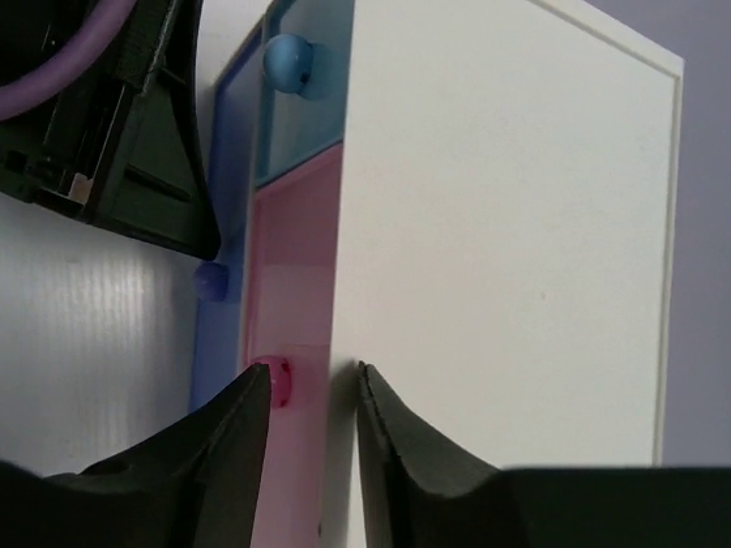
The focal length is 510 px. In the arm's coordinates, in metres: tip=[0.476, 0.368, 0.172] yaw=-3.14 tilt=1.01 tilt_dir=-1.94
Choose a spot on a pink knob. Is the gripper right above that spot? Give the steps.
Pink knob: at (282, 371)
Spot straight below the gripper: (311, 376)
Error right in the image ~ -0.002 m
Error up in the image ~ 0.001 m
Image right, in the arm's axes = (cos(yaw), sin(yaw)) = (cos(-3.14), sin(-3.14)) = (-1.000, -0.002)
Image up, in the arm's axes = (-sin(yaw), cos(yaw)) = (0.002, -1.000)
Move = error right * image right + error up * image up = -0.002 * (-1.000, -0.002) + 0.001 * (0.002, -1.000) = (0.002, -0.001) m
Target = tip + move = (0.476, 0.368) + (0.002, -0.001) = (0.478, 0.367) m
Distance to move = sqrt(0.002**2 + (-0.001)**2) = 0.002 m
Lined up (within 0.02 m)? 0.002 < 0.02, so yes
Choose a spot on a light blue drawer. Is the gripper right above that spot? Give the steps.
Light blue drawer: at (302, 123)
Spot straight below the gripper: (311, 376)
Error right in the image ~ 0.005 m
Error up in the image ~ 0.083 m
Image right, in the arm's axes = (cos(yaw), sin(yaw)) = (cos(-3.14), sin(-3.14)) = (-1.000, -0.002)
Image up, in the arm's axes = (-sin(yaw), cos(yaw)) = (0.002, -1.000)
Move = error right * image right + error up * image up = 0.005 * (-1.000, -0.002) + 0.083 * (0.002, -1.000) = (-0.005, -0.083) m
Target = tip + move = (0.476, 0.368) + (-0.005, -0.083) = (0.471, 0.285) m
Distance to move = sqrt((-0.005)**2 + (-0.083)**2) = 0.083 m
Lined up (within 0.02 m)? 0.083 >= 0.02, so no
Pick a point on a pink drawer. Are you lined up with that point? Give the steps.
Pink drawer: at (296, 210)
Spot straight below the gripper: (311, 376)
Error right in the image ~ 0.004 m
Error up in the image ~ 0.053 m
Image right, in the arm's axes = (cos(yaw), sin(yaw)) = (cos(-3.14), sin(-3.14)) = (-1.000, -0.002)
Image up, in the arm's axes = (-sin(yaw), cos(yaw)) = (0.002, -1.000)
Move = error right * image right + error up * image up = 0.004 * (-1.000, -0.002) + 0.053 * (0.002, -1.000) = (-0.004, -0.053) m
Target = tip + move = (0.476, 0.368) + (-0.004, -0.053) = (0.472, 0.315) m
Distance to move = sqrt((-0.004)**2 + (-0.053)**2) = 0.053 m
Lined up (within 0.02 m)? 0.053 >= 0.02, so no
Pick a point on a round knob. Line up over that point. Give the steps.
Round knob: at (287, 56)
Spot straight below the gripper: (311, 376)
Error right in the image ~ -0.001 m
Error up in the image ~ 0.104 m
Image right, in the arm's axes = (cos(yaw), sin(yaw)) = (cos(-3.14), sin(-3.14)) = (-1.000, -0.002)
Image up, in the arm's axes = (-sin(yaw), cos(yaw)) = (0.002, -1.000)
Move = error right * image right + error up * image up = -0.001 * (-1.000, -0.002) + 0.104 * (0.002, -1.000) = (0.001, -0.104) m
Target = tip + move = (0.476, 0.368) + (0.001, -0.104) = (0.477, 0.264) m
Distance to move = sqrt(0.001**2 + (-0.104)**2) = 0.104 m
Lined up before the move (within 0.02 m)? 0.104 >= 0.02, so no
